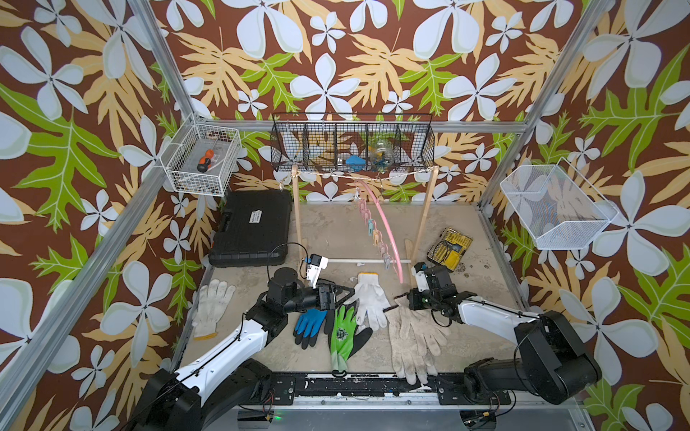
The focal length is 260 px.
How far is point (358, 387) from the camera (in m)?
0.77
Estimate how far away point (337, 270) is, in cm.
101.4
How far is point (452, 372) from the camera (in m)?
0.80
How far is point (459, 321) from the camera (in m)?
0.65
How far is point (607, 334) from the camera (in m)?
0.67
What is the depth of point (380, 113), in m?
0.94
